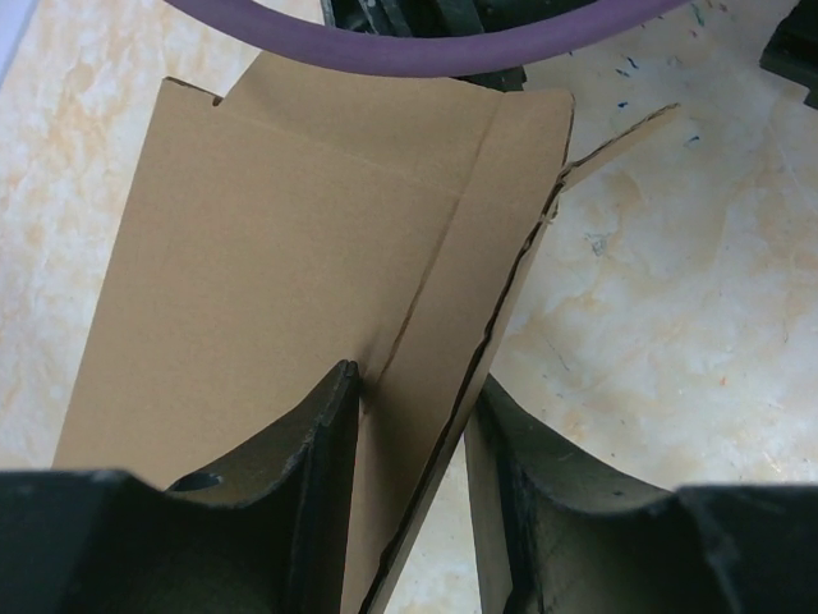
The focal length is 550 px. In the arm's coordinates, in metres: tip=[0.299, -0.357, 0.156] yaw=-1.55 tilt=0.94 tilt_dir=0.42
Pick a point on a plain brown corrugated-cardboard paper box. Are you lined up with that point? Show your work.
Plain brown corrugated-cardboard paper box: pixel (340, 198)
Where the gripper would land if lowered straight down: (411, 378)
Offset right in the image ≈ -0.022 m
Offset up in the image ≈ 0.049 m
Image right, in the arm's axes = (cos(yaw), sin(yaw)) = (cos(-1.55), sin(-1.55)) = (0.021, -1.000)
Image up, in the arm's axes = (-sin(yaw), cos(yaw)) = (1.000, 0.021)
Move = offset right · image right + offset up · image up = -0.022 · (0.021, -1.000) + 0.049 · (1.000, 0.021) = (0.049, 0.023) m
Target = tip + move = (0.299, -0.357) + (0.049, 0.023) = (0.348, -0.334) m
Length of the move = √(0.049² + 0.023²) = 0.054 m
Lined up (within 0.02 m)? 0.054 ≥ 0.02, so no
